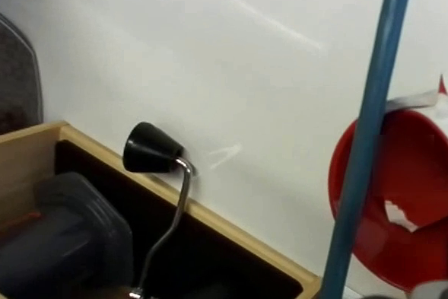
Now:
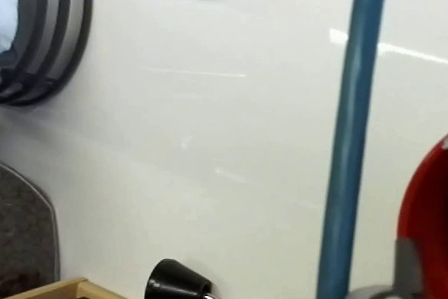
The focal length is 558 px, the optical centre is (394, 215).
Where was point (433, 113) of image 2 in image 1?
hidden
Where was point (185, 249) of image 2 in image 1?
[159, 113]
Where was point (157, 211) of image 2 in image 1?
[134, 74]
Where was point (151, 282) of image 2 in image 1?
[130, 142]
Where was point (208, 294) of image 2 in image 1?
[179, 158]
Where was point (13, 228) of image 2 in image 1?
out of view
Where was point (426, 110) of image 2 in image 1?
hidden
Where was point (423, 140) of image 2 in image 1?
hidden
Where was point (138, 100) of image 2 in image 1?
out of view
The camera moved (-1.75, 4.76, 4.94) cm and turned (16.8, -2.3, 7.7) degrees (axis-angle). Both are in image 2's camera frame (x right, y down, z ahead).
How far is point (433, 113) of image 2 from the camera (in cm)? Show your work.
Same point in image 1: hidden, so can't triangulate
Estimated depth ≈ 28.7 cm
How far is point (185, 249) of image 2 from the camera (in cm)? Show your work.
Same point in image 1: (159, 113)
Lens distortion: small
With the camera's turn undone = (159, 113) rotated by (-16.8, 2.3, -7.7) degrees = (185, 308)
Disparity in y = 308 - 249 = 59 px
Pixels from centre = 308 - 215 = 93 px
Depth = (focal length * move down - pixels from centre * move ahead) / disparity = (558 * 4.76 - 93 * 4.94) / 59 = (2656.08 - 459.42) / 59 = 2196.66 / 59 = 37.2 cm
